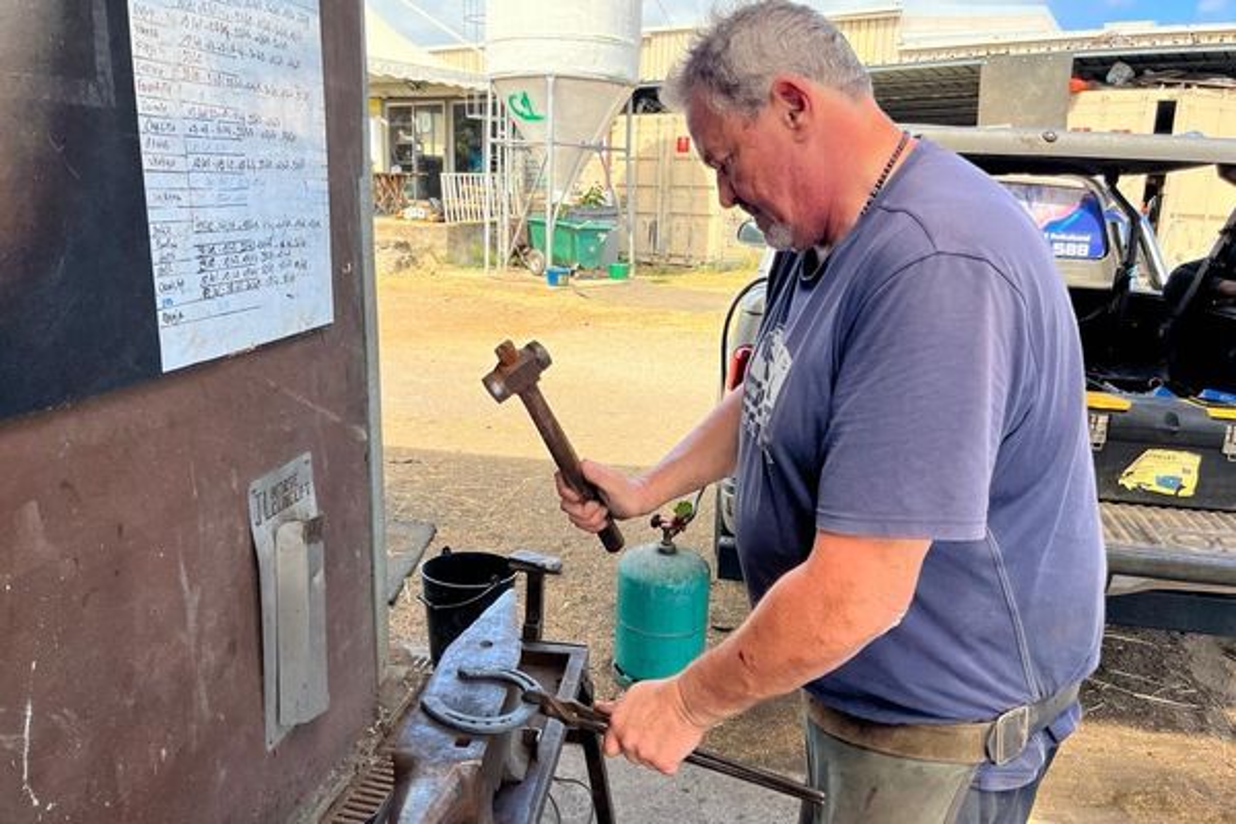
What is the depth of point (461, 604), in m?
2.908
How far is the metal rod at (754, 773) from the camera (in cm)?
178.2
